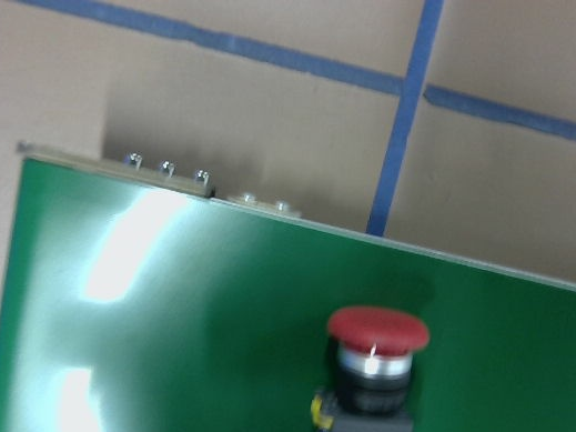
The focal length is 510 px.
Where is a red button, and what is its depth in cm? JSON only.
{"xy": [360, 327], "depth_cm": 21.4}
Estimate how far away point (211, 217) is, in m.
0.21
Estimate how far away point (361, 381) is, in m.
0.21
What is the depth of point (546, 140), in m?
0.28
